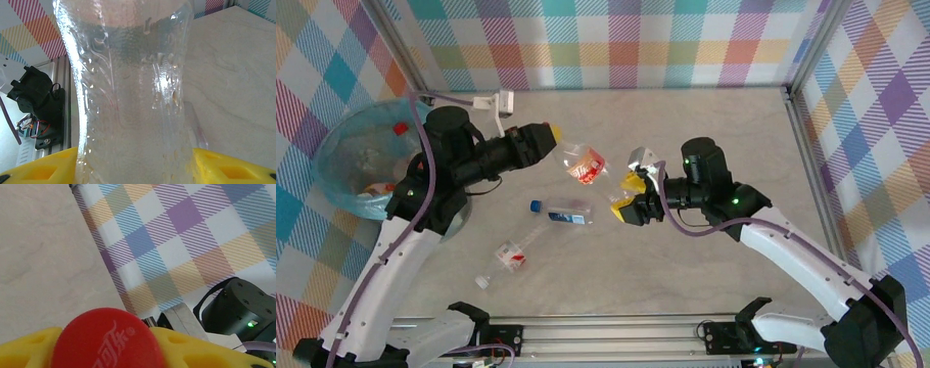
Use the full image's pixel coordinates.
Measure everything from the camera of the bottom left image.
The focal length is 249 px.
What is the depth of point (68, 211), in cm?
84.1
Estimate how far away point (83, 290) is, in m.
0.704
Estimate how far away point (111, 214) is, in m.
0.925
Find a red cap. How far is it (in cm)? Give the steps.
Position in the image: (107, 353)
Endpoints: (53, 352), (161, 352)
Size in the image = 161 − 53 = 108 px
Actual size ≈ 2.9 cm
Distance = focal length × actual size / size in the image = 249 × 2.9 / 108 = 6.7 cm
